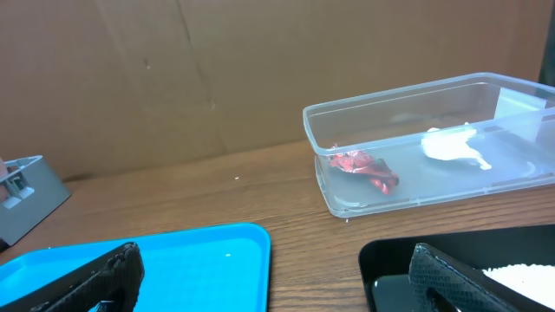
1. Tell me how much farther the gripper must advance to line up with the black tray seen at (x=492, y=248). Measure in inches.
5 inches.
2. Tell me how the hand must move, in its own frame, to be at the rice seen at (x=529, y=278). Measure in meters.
The hand-frame displacement from the fingertips to the rice seen at (x=529, y=278) is 0.23 meters to the right, 0.13 meters down and 0.11 meters forward.
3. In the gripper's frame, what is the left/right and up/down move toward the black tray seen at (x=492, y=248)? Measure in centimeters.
It's 20 centimeters to the right and 12 centimeters down.
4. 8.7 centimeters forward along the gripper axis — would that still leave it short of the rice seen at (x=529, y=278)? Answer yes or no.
yes
